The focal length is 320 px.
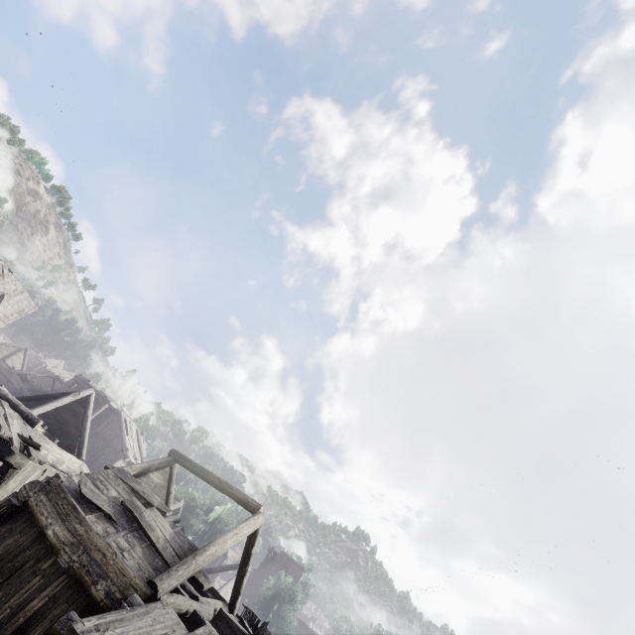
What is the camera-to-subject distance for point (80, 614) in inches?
277

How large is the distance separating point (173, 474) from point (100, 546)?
6.29 meters

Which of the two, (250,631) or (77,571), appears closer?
(77,571)

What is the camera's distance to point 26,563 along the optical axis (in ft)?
25.3

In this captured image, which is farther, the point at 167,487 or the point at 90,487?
the point at 167,487

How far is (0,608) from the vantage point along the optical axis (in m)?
7.09

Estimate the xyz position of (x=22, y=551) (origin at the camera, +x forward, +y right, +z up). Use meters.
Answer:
(7.89, -7.33, -5.80)

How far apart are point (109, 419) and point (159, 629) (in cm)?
3734

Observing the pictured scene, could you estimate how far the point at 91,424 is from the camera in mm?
36250

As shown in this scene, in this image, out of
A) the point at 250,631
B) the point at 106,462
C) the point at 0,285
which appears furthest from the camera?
the point at 106,462

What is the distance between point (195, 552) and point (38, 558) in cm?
368

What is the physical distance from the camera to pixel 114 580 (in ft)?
24.3

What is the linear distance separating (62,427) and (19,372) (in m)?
29.0

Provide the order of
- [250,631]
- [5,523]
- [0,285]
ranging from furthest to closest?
[0,285], [250,631], [5,523]

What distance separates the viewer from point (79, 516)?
8422 millimetres

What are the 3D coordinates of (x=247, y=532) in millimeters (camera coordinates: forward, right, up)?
(10852, -2391, -7342)

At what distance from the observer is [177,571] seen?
7949 mm

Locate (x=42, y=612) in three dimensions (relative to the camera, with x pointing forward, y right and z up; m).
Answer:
(7.06, -6.12, -6.56)

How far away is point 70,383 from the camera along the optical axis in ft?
124

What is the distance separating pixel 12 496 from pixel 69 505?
1.62 meters

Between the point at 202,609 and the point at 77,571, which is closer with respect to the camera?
the point at 77,571

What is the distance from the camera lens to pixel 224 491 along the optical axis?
12.7 m

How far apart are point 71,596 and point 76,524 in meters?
1.57
